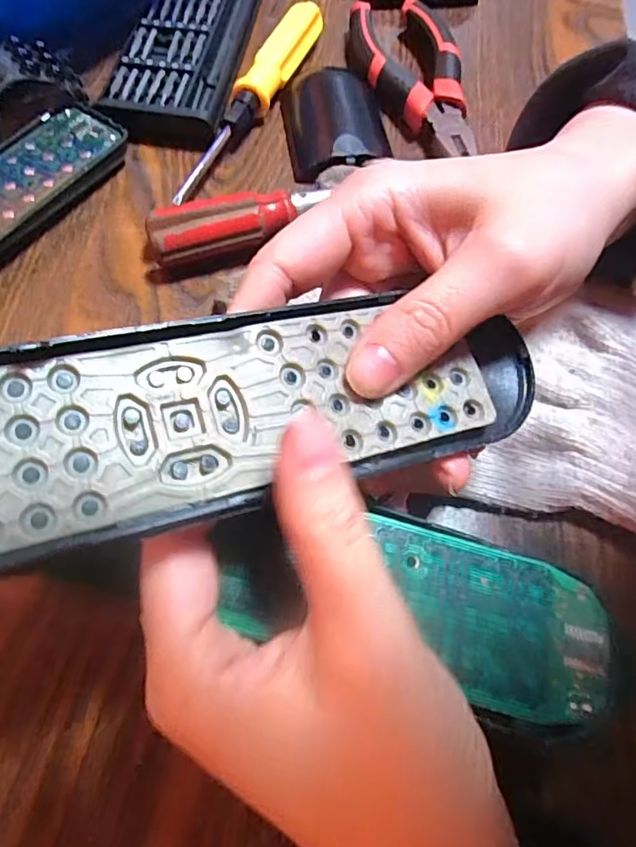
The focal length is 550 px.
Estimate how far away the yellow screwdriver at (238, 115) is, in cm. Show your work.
Edge pixels: (318, 5), (173, 206)
Real size across the view ~ 12.6 cm
Size in pixels = sqrt((318 - 173)**2 + (206 - 5)**2) = 248 px
Distance = focal length * real size / size in pixels = 550 * 12.6 / 248 = 27.9 cm
